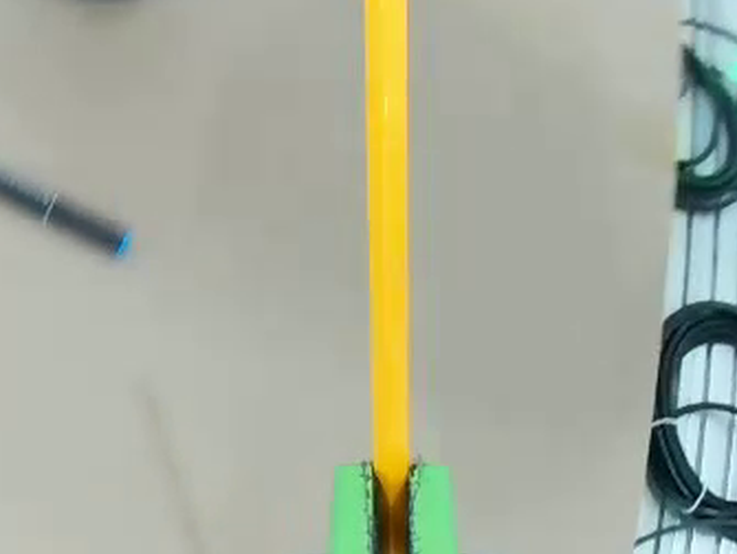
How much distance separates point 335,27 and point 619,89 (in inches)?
6.85

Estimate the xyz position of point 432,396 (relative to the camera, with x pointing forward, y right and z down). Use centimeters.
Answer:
(34.4, 2.8, 5.2)

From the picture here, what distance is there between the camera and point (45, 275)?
1.012ft

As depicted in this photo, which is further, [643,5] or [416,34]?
[643,5]

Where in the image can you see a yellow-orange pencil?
(386, 179)

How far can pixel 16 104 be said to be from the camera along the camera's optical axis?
32.8 cm

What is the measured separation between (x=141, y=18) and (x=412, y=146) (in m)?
0.146

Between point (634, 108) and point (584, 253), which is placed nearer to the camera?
point (584, 253)

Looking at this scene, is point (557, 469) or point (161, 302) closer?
point (161, 302)

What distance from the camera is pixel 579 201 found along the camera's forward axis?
1.338 feet

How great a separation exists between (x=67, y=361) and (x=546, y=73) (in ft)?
0.968

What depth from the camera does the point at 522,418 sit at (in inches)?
13.97

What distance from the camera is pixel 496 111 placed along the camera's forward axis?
1.343ft

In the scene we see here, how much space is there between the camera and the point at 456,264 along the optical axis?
371 millimetres

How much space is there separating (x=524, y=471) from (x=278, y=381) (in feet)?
0.387

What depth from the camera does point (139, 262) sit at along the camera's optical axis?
323 mm

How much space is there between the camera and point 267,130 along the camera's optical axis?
0.362m

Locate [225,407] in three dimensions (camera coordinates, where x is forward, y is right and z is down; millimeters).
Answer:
(315, -58, 53)
